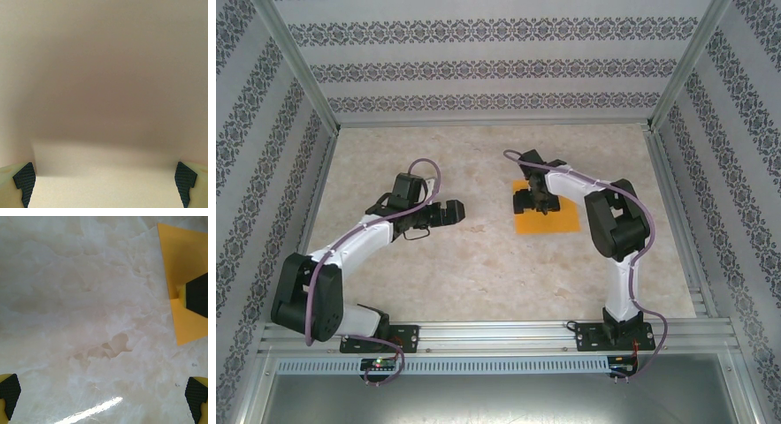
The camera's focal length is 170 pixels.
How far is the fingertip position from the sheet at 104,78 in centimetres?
5.0
